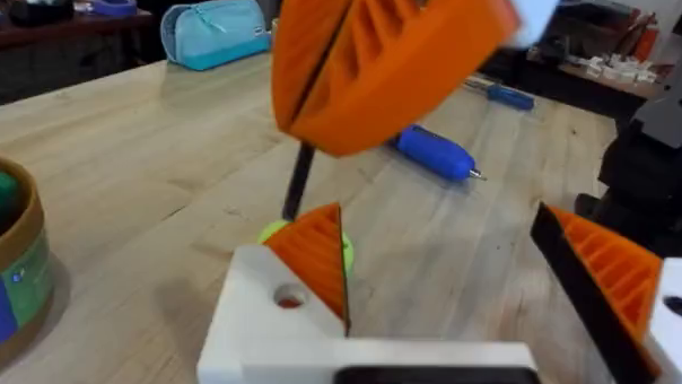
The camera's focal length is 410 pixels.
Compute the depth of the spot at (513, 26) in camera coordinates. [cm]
The camera is separated from the spot at (513, 26) by 8.9 centimeters.

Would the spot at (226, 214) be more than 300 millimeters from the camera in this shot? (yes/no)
yes

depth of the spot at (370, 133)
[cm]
The depth of the spot at (370, 133) is 10.2 centimeters.

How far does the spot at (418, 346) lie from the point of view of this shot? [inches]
The spot at (418, 346) sits 3.4 inches from the camera.

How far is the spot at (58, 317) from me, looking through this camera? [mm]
From the viewpoint of this photo, the spot at (58, 317) is 307 millimeters away.

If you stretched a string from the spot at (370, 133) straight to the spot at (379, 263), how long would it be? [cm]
The distance from the spot at (370, 133) to the spot at (379, 263) is 31.4 centimeters.

